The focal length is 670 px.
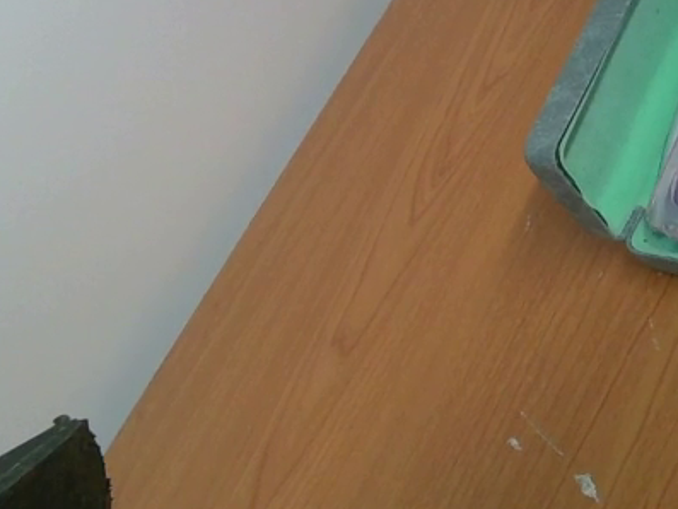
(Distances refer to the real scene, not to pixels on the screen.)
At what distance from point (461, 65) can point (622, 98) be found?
21.4 cm

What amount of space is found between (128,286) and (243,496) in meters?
0.232

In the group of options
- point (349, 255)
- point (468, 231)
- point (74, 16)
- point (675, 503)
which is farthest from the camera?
point (74, 16)

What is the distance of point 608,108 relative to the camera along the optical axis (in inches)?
10.19

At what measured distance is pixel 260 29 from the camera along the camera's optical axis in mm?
576

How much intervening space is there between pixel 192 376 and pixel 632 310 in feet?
1.123

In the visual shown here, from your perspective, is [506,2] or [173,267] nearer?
[506,2]

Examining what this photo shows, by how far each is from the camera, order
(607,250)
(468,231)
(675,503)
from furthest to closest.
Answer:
(468,231), (607,250), (675,503)

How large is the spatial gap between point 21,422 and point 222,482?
0.703ft

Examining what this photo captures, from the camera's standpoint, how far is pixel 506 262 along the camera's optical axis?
0.341 meters

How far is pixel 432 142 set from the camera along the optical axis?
44.3cm

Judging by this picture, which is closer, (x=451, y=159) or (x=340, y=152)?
(x=451, y=159)

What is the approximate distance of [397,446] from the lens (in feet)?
1.095

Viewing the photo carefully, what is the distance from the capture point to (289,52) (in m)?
0.595

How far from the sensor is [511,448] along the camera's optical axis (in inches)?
11.25

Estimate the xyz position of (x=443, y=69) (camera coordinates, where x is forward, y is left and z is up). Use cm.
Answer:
(48.2, -7.7, 13.6)

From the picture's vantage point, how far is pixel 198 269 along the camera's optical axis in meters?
0.596

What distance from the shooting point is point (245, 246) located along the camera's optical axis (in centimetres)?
56.4

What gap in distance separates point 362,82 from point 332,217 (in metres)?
0.145

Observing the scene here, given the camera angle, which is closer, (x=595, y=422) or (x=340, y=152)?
(x=595, y=422)

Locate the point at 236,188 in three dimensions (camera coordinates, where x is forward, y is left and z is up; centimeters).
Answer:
(59.8, 9.0, 5.9)

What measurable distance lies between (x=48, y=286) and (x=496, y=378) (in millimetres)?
372

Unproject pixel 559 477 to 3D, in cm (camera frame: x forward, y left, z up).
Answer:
(26.4, -8.8, -8.8)
